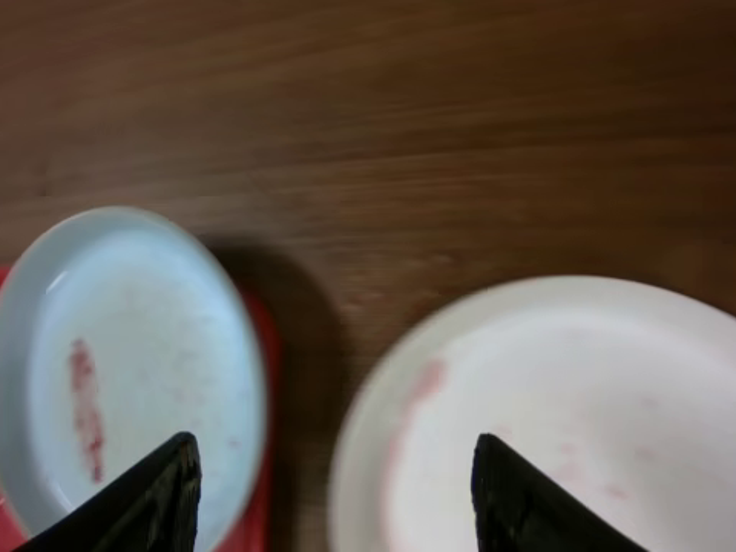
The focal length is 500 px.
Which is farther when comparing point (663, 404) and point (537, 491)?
point (663, 404)

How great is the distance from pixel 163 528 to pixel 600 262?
0.656 ft

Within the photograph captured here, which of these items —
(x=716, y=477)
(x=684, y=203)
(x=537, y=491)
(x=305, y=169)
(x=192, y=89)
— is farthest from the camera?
(x=192, y=89)

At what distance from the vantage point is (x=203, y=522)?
23.1 centimetres

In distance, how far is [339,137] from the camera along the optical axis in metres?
0.26

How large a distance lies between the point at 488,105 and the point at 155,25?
22.5cm

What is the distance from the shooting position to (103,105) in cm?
31.6

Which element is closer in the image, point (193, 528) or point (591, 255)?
point (193, 528)

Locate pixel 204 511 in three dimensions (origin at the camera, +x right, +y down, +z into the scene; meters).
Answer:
(-0.079, 0.113, 0.234)

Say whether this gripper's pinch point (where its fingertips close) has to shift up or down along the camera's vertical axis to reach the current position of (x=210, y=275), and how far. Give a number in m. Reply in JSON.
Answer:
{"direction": "up", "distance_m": 0.035}

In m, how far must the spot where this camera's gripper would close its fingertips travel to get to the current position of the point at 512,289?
0.13

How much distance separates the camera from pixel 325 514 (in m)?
0.23

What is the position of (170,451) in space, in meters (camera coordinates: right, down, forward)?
(-0.032, 0.029, 0.080)

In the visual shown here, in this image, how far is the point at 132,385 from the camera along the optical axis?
25.7 centimetres

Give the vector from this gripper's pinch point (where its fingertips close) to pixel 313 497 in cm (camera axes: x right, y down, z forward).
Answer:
(-1.9, 7.0, 13.8)

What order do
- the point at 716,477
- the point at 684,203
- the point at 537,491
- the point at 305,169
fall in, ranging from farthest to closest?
1. the point at 305,169
2. the point at 684,203
3. the point at 716,477
4. the point at 537,491

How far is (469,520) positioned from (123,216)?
8.41 inches

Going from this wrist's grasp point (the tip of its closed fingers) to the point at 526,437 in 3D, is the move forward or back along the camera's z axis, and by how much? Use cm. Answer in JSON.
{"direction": "forward", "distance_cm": 11.2}

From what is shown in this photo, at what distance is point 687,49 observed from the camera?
22.6 centimetres

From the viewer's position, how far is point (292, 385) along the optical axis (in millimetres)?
246

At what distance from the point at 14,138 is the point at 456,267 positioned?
0.32m

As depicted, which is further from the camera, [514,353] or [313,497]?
[313,497]

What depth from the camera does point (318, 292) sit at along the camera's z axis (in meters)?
0.25

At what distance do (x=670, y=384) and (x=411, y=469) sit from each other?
10.7 centimetres

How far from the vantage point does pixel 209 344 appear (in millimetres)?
247

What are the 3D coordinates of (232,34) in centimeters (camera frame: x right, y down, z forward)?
(-8.3, -14.8, 29.7)

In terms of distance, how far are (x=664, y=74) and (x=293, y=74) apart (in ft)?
0.60
